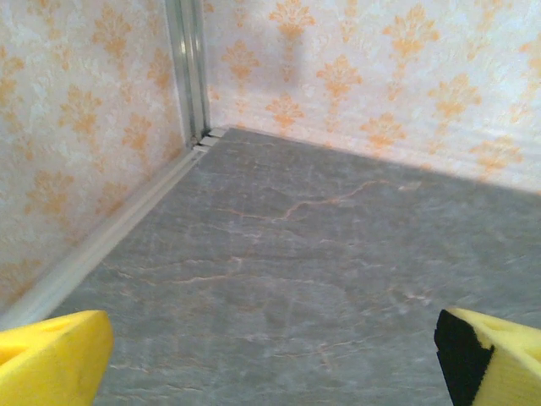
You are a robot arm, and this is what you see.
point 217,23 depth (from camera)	45.3cm.
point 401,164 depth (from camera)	46.1cm.
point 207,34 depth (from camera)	46.8cm.
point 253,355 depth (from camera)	25.5cm.
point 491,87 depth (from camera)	38.0cm.
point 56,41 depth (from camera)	30.7cm.
